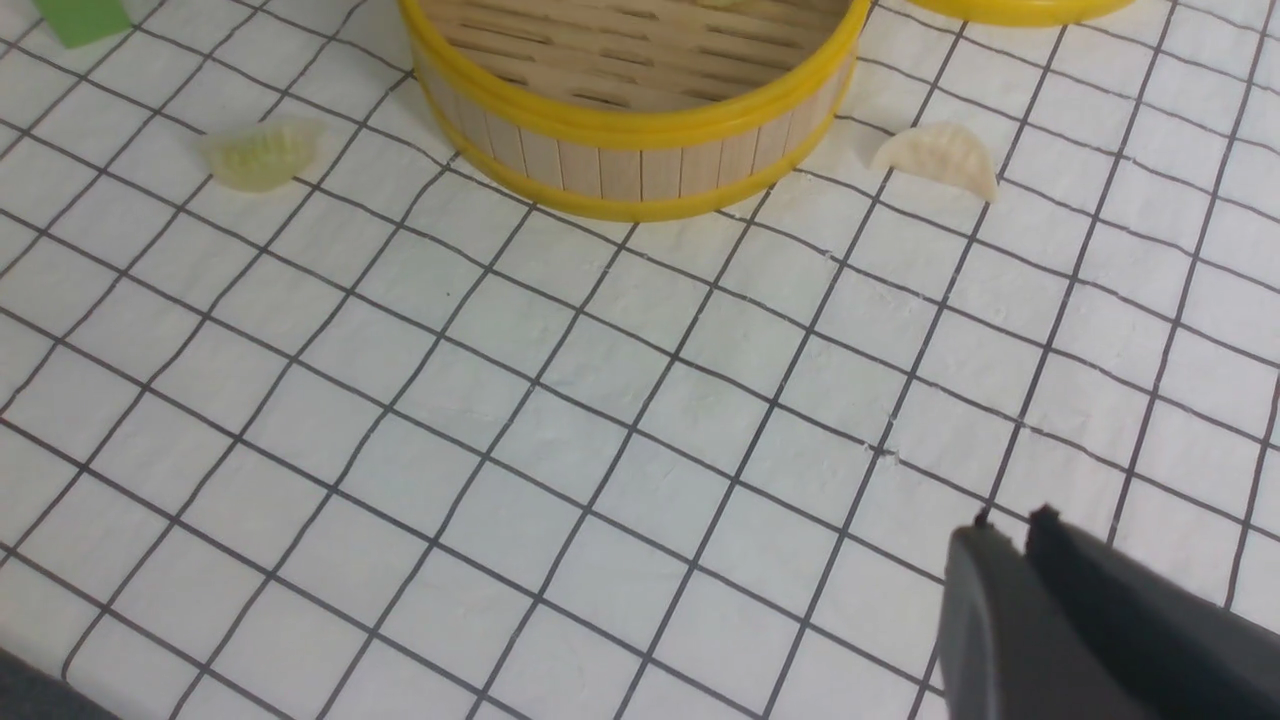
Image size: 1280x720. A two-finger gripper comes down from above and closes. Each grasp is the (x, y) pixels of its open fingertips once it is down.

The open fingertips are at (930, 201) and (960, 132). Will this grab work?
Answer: Yes

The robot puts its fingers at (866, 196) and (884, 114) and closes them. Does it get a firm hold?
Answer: No

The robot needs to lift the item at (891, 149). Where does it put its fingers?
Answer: [[897, 117], [958, 218]]

